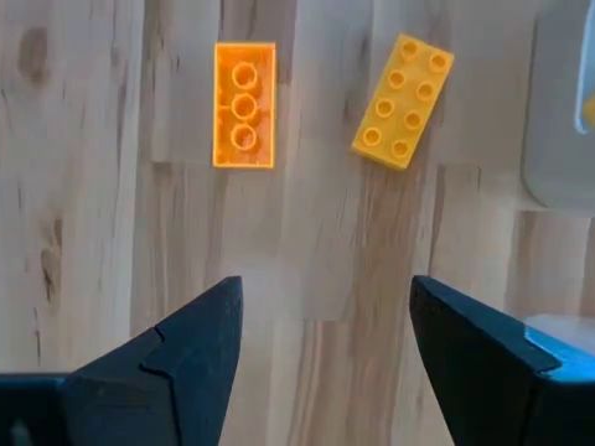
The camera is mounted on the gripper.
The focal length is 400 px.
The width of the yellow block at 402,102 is 3.2 centimeters.
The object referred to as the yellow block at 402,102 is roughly 6.5 centimeters long.
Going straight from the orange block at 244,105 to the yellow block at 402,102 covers 8.4 centimeters.
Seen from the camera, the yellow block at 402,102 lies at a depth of 21.3 centimeters.
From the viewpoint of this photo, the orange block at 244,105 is 21.4 centimeters away.
